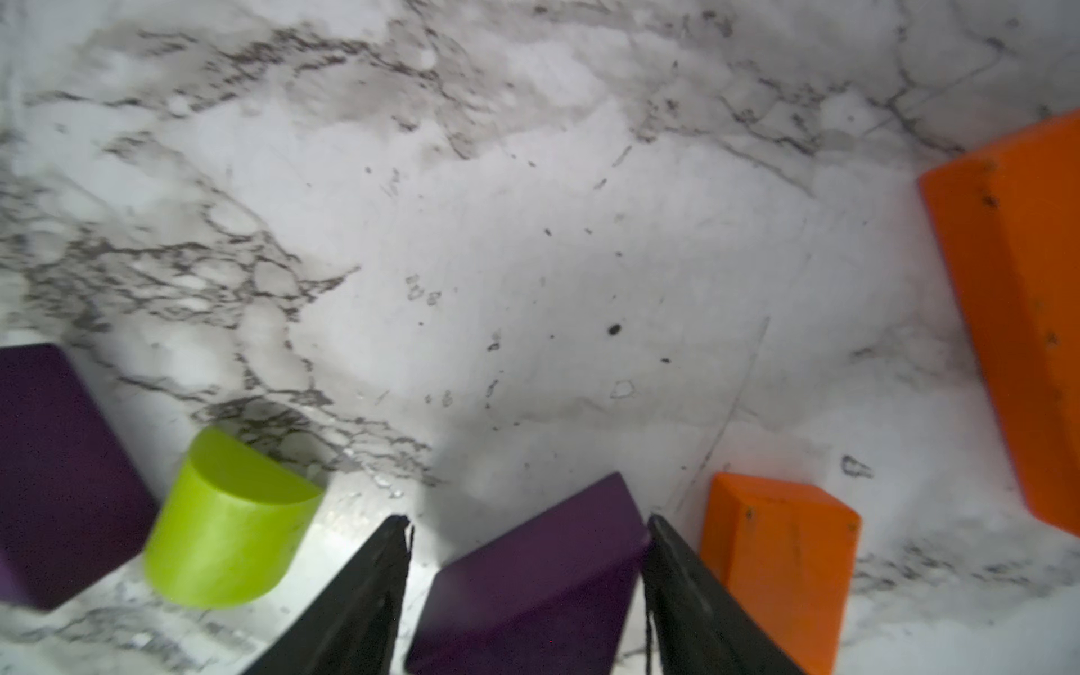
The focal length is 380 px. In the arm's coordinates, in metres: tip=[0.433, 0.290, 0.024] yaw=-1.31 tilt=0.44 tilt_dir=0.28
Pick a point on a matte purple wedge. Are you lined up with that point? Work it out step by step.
Matte purple wedge: pixel (539, 584)
Spot straight below the gripper: (530, 544)
Gap right in the picture ≈ 0.002 m
Gap up in the picture ≈ -0.001 m
Picture right, in the arm's axes = (cos(yaw), sin(yaw)) = (cos(-1.31), sin(-1.31)) = (0.258, -0.966)
Picture up, in the arm's axes = (-sin(yaw), cos(yaw)) = (0.966, 0.258)
Move = gap right × picture right + gap up × picture up = 0.002 × (0.258, -0.966) + (-0.001) × (0.966, 0.258) = (0.000, -0.002) m
Target = tip + move = (0.433, 0.290) + (0.000, -0.002) = (0.433, 0.288) m
Length of the move = √(0.000² + (-0.002)²) = 0.002 m
Lined up (within 0.02 m)? 0.002 < 0.02, so yes
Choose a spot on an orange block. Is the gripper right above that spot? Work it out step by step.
Orange block: pixel (783, 556)
Spot straight below the gripper: (530, 544)
Gap right in the picture ≈ 0.058 m
Gap up in the picture ≈ 0.002 m
Picture right, in the arm's axes = (cos(yaw), sin(yaw)) = (cos(-1.31), sin(-1.31)) = (0.258, -0.966)
Picture up, in the arm's axes = (-sin(yaw), cos(yaw)) = (0.966, 0.258)
Move = gap right × picture right + gap up × picture up = 0.058 × (0.258, -0.966) + 0.002 × (0.966, 0.258) = (0.017, -0.056) m
Target = tip + move = (0.433, 0.290) + (0.017, -0.056) = (0.450, 0.234) m
Length of the move = √(0.017² + (-0.056)²) = 0.059 m
Lined up (within 0.02 m)? 0.059 ≥ 0.02, so no
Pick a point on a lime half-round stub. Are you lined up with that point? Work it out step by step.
Lime half-round stub: pixel (228, 519)
Spot straight below the gripper: (530, 544)
Gap right in the picture ≈ -0.071 m
Gap up in the picture ≈ 0.009 m
Picture right, in the arm's axes = (cos(yaw), sin(yaw)) = (cos(-1.31), sin(-1.31)) = (0.258, -0.966)
Picture up, in the arm's axes = (-sin(yaw), cos(yaw)) = (0.966, 0.258)
Move = gap right × picture right + gap up × picture up = -0.071 × (0.258, -0.966) + 0.009 × (0.966, 0.258) = (-0.010, 0.071) m
Target = tip + move = (0.433, 0.290) + (-0.010, 0.071) = (0.423, 0.361) m
Length of the move = √((-0.010)² + 0.071²) = 0.072 m
Lined up (within 0.02 m)? 0.072 ≥ 0.02, so no
